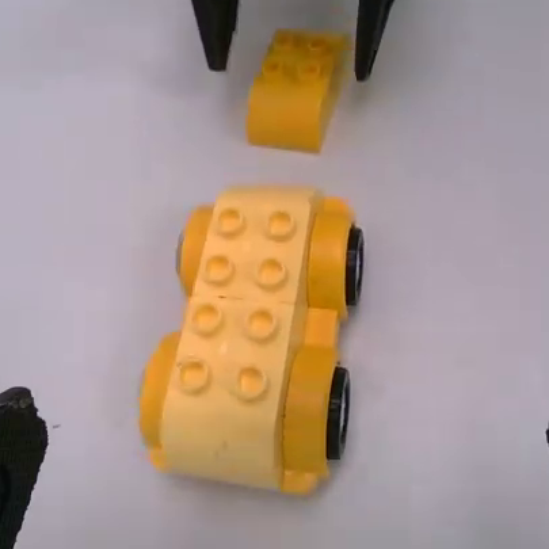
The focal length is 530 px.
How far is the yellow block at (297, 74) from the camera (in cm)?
23.6
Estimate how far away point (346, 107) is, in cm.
23.7
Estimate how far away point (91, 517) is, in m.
0.169
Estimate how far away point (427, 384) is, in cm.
17.3
